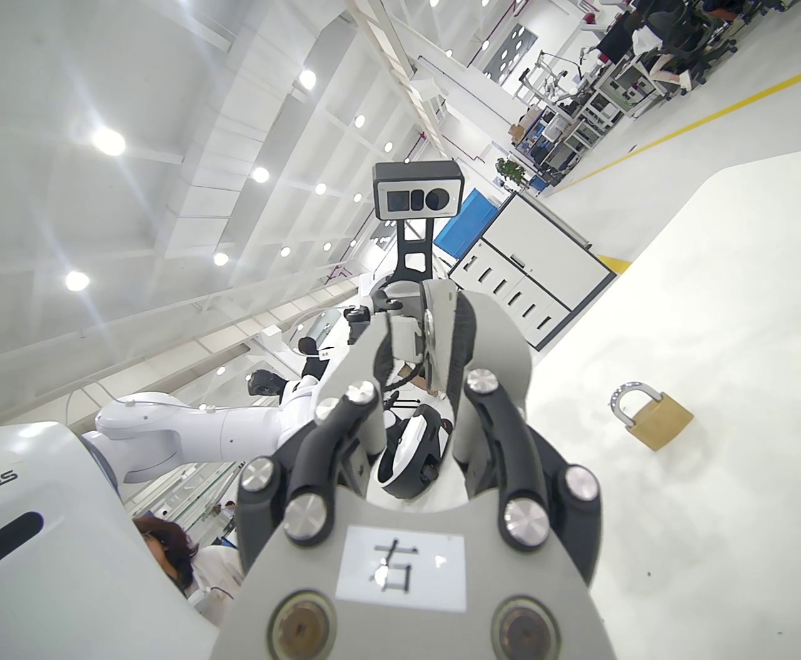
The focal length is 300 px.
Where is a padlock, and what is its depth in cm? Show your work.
Location: (660, 420)
Edge pixels: (631, 433), (663, 392)
Size in pixels = sqrt((663 - 631)^2 + (433 - 392)^2) = 52 px
Physical size: about 4.3 cm
Distance = focal length * physical size / size in pixels = 300 * 4.3 / 52 = 24.8 cm
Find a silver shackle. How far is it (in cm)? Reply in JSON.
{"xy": [632, 385], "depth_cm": 24.0}
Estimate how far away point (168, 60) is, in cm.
215.4
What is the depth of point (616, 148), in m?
4.242
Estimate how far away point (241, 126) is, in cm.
296.1
